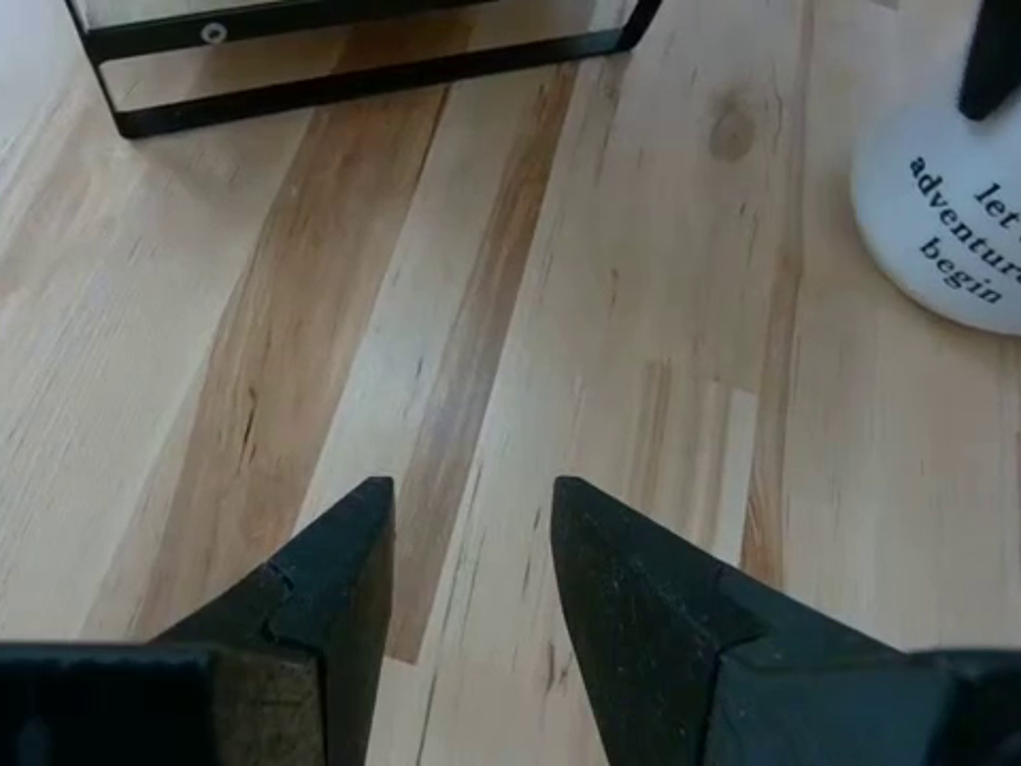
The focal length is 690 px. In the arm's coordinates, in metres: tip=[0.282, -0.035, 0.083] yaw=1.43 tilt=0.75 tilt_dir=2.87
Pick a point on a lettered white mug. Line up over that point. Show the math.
Lettered white mug: pixel (975, 190)
Spot straight below the gripper: (415, 582)
Offset right in the image ≈ 0.160 m
Offset up in the image ≈ 0.108 m
Image right, in the arm's axes = (cos(yaw), sin(yaw)) = (cos(1.43), sin(1.43)) = (0.140, 0.990)
Image up, in the arm's axes = (-sin(yaw), cos(yaw)) = (-0.990, 0.140)
Move = offset right · image right + offset up · image up = 0.160 · (0.140, 0.990) + 0.108 · (-0.990, 0.140) = (-0.085, 0.174) m
New position = tip + move = (0.282, -0.035) + (-0.085, 0.174) = (0.197, 0.139) m
Length of the move = √((-0.085)² + 0.174²) = 0.194 m
Lined up before moving (within 0.02 m)? 0.194 ≥ 0.02, so no
